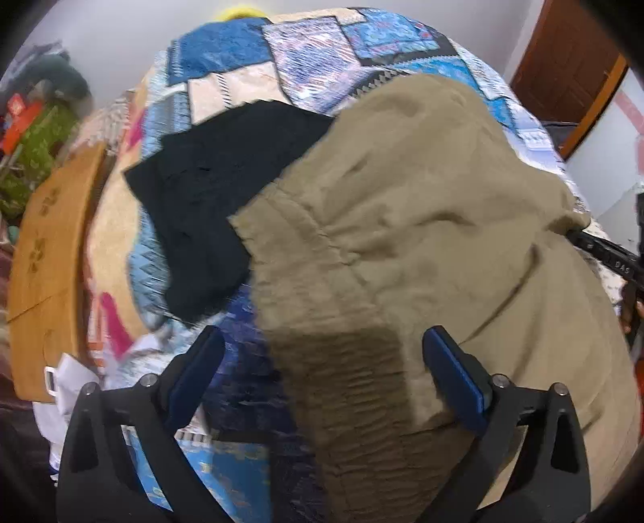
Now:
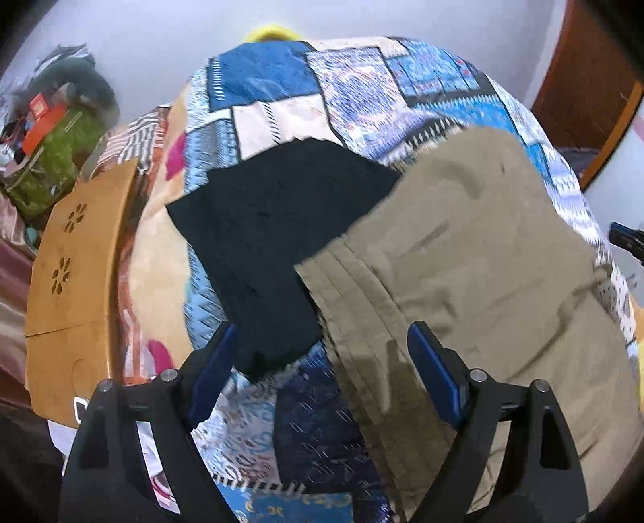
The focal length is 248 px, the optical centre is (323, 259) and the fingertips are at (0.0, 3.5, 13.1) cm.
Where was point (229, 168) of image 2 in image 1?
[179, 133]
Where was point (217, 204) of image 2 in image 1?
[166, 164]
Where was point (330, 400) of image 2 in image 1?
[248, 336]
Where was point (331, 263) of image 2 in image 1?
[264, 209]
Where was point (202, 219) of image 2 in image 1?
[153, 180]
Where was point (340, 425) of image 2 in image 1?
[250, 361]
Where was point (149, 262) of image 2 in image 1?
[105, 225]
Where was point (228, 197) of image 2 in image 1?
[176, 158]
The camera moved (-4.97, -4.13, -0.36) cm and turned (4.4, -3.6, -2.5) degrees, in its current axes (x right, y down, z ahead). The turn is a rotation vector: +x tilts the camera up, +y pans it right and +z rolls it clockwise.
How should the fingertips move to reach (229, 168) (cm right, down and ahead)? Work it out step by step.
Match in image 1: (179, 133)
Lens distortion: too large to triangulate
Estimated depth ≈ 30.2 cm
Right of the camera ≈ -12.7 cm
Down from the camera ≈ -12.2 cm
Offset = (right, down, depth) − fingertips = (-12.7, -12.2, 30.2) − (0.0, 3.5, 13.1) = (-12.7, -15.7, 17.1) cm
Between the fingers? no
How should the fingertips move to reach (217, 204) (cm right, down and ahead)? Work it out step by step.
Match in image 1: (166, 164)
Lens distortion: too large to triangulate
Estimated depth ≈ 27.7 cm
Right of the camera ≈ -12.8 cm
Down from the camera ≈ -6.7 cm
Offset = (right, down, depth) − fingertips = (-12.8, -6.7, 27.7) − (0.0, 3.5, 13.1) = (-12.8, -10.2, 14.6) cm
Between the fingers? no
